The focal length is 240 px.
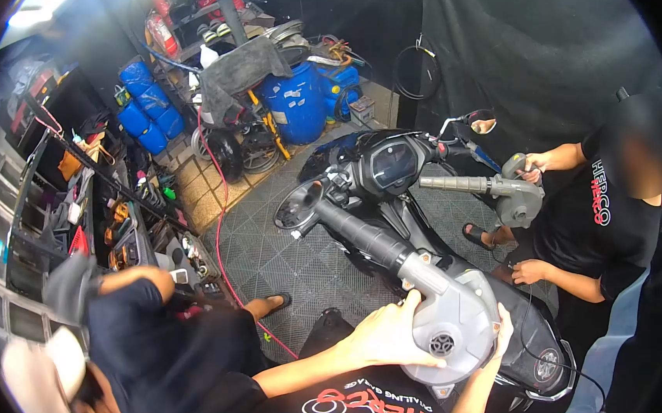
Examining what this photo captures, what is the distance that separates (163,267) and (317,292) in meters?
1.009

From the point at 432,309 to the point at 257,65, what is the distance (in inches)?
54.98

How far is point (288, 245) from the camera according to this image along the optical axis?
165.1cm

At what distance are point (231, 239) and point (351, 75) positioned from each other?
161.9 centimetres

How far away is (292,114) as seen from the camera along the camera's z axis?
1.662m

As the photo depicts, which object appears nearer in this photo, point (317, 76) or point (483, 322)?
point (483, 322)

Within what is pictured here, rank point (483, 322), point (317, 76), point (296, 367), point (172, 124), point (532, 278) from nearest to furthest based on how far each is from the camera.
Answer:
point (483, 322), point (296, 367), point (532, 278), point (317, 76), point (172, 124)

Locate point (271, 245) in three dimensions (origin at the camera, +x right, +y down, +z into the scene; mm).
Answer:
(-422, 276, 1659)

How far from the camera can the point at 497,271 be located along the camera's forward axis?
103.7cm

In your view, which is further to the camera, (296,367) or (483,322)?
(296,367)

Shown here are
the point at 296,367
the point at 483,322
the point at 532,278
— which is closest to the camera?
the point at 483,322

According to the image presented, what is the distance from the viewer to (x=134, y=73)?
150.1 centimetres

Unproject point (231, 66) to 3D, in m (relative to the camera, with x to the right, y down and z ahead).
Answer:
(-0.549, -0.781, 1.079)

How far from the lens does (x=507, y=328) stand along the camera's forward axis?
11.89 inches

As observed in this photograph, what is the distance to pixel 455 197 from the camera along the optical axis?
166.9 cm

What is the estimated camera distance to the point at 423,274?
13.10 inches

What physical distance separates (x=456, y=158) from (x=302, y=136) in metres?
1.268

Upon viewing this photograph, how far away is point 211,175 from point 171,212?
22.87 inches

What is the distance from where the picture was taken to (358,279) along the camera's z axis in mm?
1516

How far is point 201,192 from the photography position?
6.478 feet

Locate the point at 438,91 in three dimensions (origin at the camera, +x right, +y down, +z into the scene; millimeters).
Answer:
(694, -745, 1304)

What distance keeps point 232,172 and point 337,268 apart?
1.128 meters

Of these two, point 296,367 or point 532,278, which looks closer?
point 296,367
